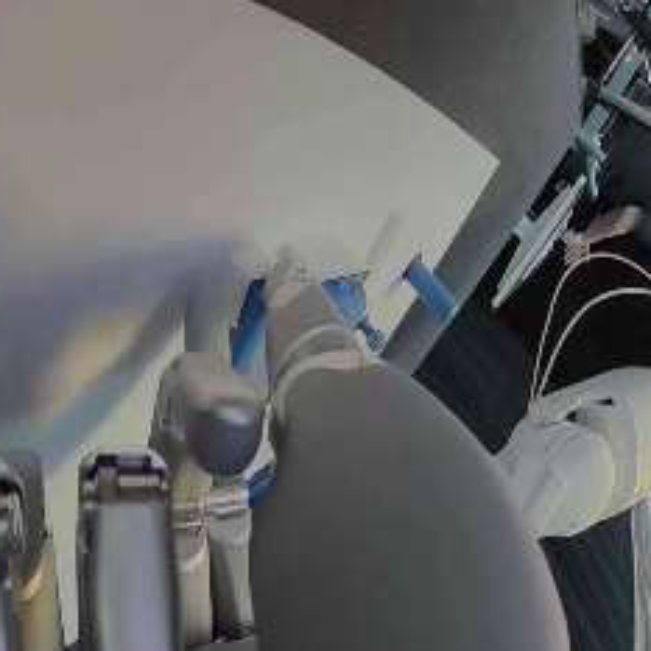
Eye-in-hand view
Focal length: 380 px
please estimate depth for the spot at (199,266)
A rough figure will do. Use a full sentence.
In this image, the depth of the spot at (199,266) is roughly 12 cm.
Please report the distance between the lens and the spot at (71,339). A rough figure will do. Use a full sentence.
The distance from the camera to the spot at (71,339) is 9 cm.
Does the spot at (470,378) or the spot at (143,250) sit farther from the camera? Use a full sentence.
Of the spot at (470,378) and the spot at (143,250), the one with the larger depth is the spot at (470,378).
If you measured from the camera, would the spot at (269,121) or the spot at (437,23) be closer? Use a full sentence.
In this photo, of the spot at (269,121) and the spot at (437,23), the one closer to the camera is the spot at (269,121).
